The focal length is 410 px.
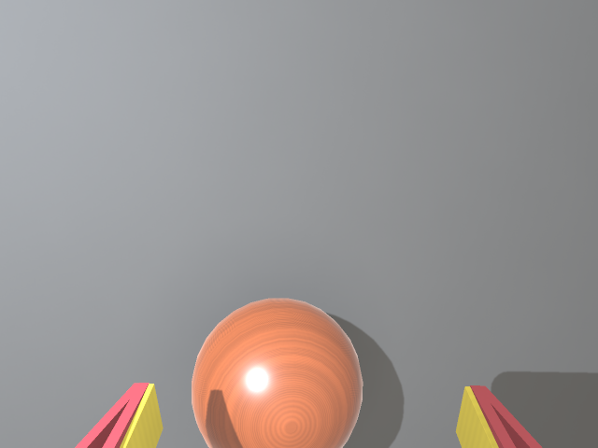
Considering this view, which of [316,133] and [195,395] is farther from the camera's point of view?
[316,133]

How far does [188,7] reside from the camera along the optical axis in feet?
0.60

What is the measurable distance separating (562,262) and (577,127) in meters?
0.07

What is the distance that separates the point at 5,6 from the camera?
17.0cm

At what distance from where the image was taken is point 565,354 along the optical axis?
0.23 m

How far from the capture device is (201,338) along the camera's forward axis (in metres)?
0.19

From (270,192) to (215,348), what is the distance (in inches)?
3.03

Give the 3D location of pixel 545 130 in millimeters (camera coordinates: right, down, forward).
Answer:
(129, -49, 217)

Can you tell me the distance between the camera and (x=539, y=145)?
217 mm

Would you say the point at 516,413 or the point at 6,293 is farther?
the point at 516,413

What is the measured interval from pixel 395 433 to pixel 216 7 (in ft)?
0.73

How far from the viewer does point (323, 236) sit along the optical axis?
199 millimetres

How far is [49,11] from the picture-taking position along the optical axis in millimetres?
173

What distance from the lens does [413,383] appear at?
0.21m

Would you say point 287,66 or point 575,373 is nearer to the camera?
point 287,66

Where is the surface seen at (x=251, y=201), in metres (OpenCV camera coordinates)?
(-0.022, -0.011, 0.192)

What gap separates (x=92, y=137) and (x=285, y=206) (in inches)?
3.51

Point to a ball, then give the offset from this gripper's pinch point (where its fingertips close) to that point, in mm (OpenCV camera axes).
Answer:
(277, 379), offset (-10, 1, 22)
